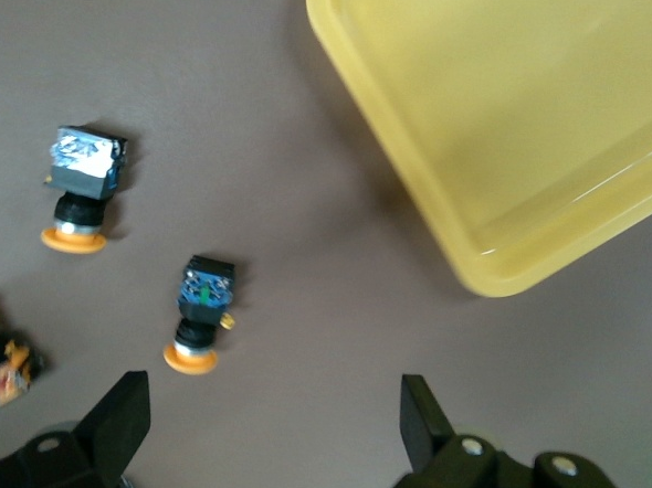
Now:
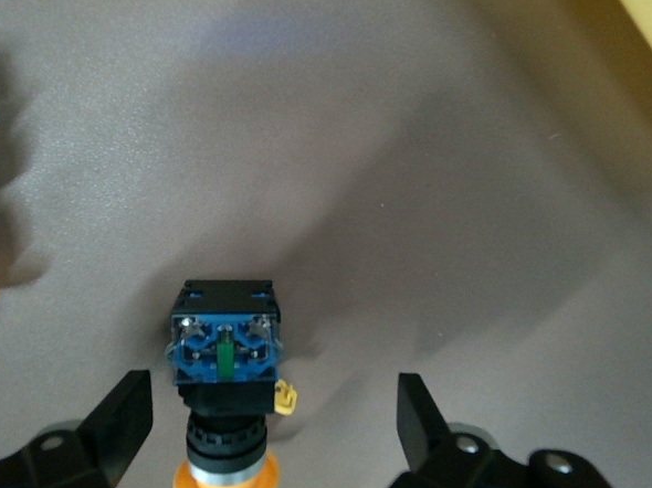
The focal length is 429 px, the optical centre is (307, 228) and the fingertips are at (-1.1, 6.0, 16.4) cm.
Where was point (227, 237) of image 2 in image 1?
[218, 239]
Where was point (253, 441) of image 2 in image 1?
[208, 337]
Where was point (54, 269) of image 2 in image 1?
[132, 235]
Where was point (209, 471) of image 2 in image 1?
[184, 346]
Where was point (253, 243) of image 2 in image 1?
[230, 245]
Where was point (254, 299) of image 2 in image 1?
[224, 271]
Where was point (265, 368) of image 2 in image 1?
[222, 304]
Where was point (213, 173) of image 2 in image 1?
[219, 208]
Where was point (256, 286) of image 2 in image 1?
[226, 265]
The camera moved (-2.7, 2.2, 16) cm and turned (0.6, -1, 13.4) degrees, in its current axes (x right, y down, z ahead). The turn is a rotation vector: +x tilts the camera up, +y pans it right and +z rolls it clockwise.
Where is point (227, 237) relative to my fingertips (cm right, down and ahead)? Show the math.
Same point in image 1: (218, 239)
Lens distortion: small
With the camera's turn undone = (218, 239) rotated by (-0.6, 1, -13.4) degrees = (231, 263)
Shift in y = 263 - 237 = 26 px
Pixels from centre = 263 - 228 = 35 px
Depth = (focal length * move down - pixels from centre * move ahead) / shift = (429 * 2.2 - 35 * 16) / 26 = (943.8 - 560) / 26 = 383.8 / 26 = 14.8 cm
Right of the camera = (x - centre x) * depth / focal length = (227 - 307) * 14.8 / 429 = -2.8 cm
Down from the camera = (y - centre y) * depth / focal length = (237 - 228) * 14.8 / 429 = 0.3 cm
From the fingertips = (right, down, depth) - fingertips = (-2.8, 0.3, 14.8) - (-1.1, 6.0, 16.4) = (-1.7, -5.7, -1.6) cm
Would the fingertips close on that exact spot? no
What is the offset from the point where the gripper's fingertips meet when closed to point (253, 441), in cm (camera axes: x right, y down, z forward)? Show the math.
Same point in image 1: (208, 337)
Lens distortion: small
With the camera's turn undone = (208, 337) rotated by (-0.6, 1, -13.4) degrees = (244, 361)
Shift in y = 361 - 441 = -80 px
Pixels from centre = 361 - 228 = 133 px
Depth = (focal length * move down - pixels from centre * move ahead) / shift = (429 * 2.2 - 133 * 16) / (-80) = (943.8 - 2128) / (-80) = -1184.2 / (-80) = 14.8 cm
Right of the camera = (x - centre x) * depth / focal length = (253 - 307) * 14.8 / 429 = -1.9 cm
Down from the camera = (y - centre y) * depth / focal length = (441 - 228) * 14.8 / 429 = 7.3 cm
From the fingertips = (right, down, depth) - fingertips = (-1.9, 7.3, 14.8) - (-1.1, 6.0, 16.4) = (-0.8, 1.3, -1.6) cm
Would the fingertips close on that exact spot? maybe
